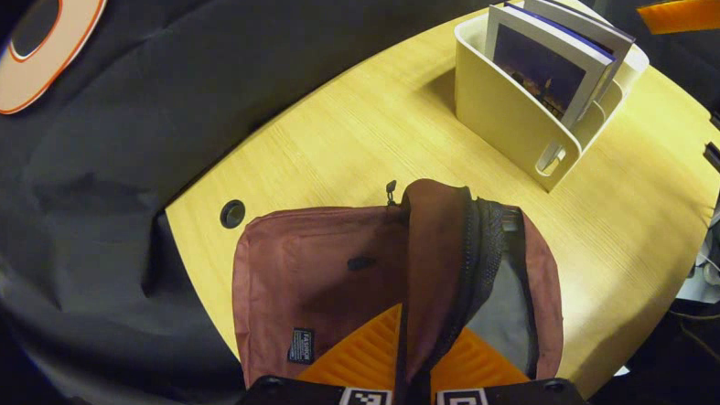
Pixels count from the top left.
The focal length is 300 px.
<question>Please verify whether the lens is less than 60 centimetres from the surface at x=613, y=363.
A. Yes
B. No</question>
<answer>A.</answer>
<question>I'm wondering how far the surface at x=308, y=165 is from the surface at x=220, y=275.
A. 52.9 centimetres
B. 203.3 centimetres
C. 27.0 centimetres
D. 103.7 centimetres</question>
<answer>C.</answer>
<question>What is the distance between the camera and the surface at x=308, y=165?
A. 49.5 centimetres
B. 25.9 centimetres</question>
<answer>A.</answer>
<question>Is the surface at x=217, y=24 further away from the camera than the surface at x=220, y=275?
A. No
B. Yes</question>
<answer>A.</answer>
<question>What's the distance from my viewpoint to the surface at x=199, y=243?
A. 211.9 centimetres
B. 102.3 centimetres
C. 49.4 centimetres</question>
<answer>C.</answer>
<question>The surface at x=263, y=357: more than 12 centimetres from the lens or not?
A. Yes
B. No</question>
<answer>A.</answer>
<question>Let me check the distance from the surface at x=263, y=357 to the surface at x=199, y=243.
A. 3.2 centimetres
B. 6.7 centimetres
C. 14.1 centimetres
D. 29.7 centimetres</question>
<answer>D.</answer>
